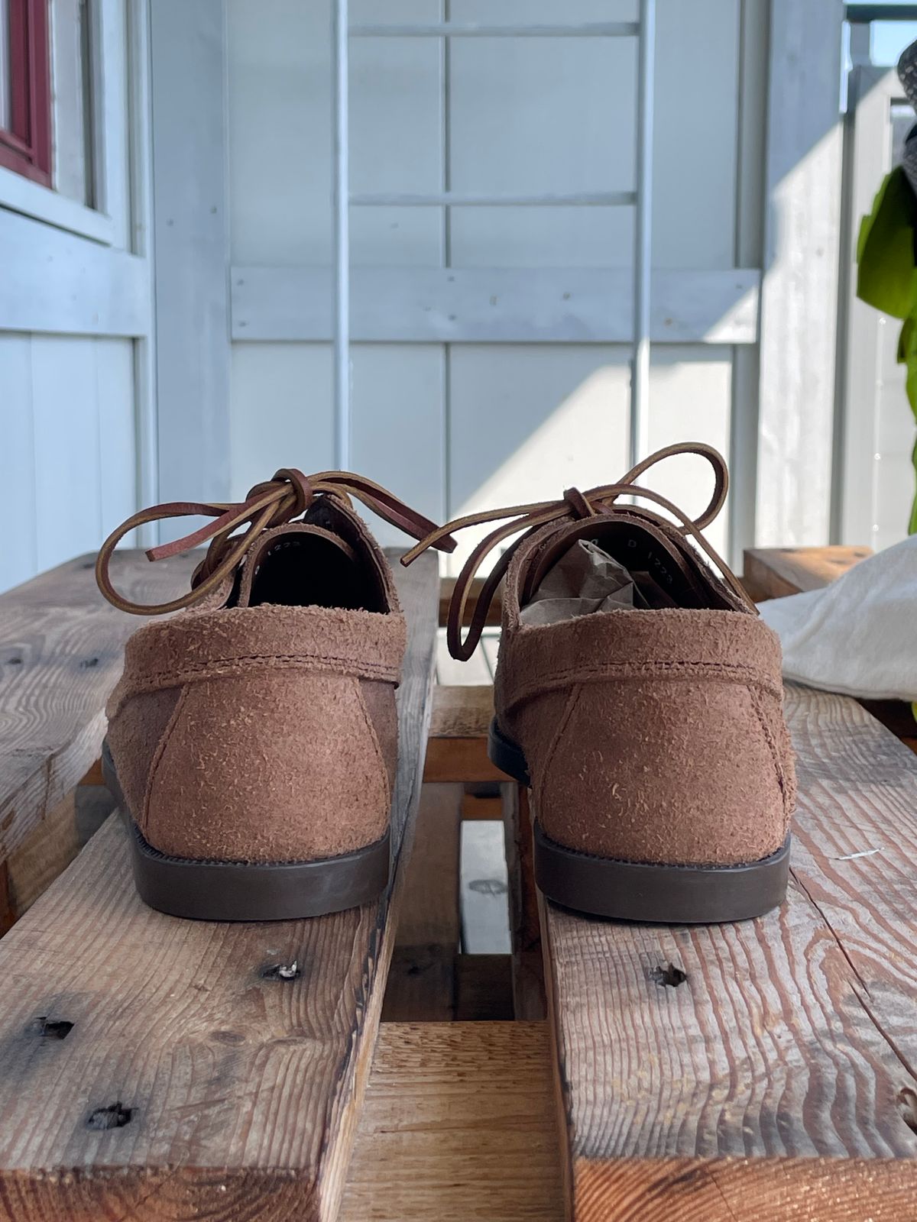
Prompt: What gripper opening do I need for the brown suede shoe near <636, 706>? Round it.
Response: approx. 3 inches

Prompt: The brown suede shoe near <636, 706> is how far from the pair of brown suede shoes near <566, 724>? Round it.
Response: approx. 1 inch

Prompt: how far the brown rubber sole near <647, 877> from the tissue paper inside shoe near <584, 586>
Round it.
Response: approx. 6 inches

